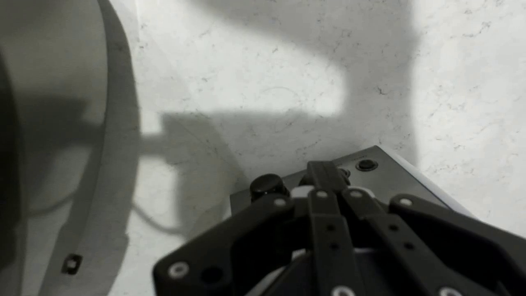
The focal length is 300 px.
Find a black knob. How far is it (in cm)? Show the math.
Location: (267, 186)
Edges: (249, 190), (283, 183)
Apparent size = √((283 − 249)² + (190 − 183)²) = 35 px
True size ≈ 2.4 cm
Depth = focal length × true size ÷ apparent size = 300 × 2.4 ÷ 35 = 20.6 cm
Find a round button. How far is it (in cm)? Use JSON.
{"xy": [366, 165], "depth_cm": 22.8}
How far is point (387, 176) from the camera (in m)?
0.21
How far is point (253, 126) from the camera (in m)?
0.25
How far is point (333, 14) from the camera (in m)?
0.22
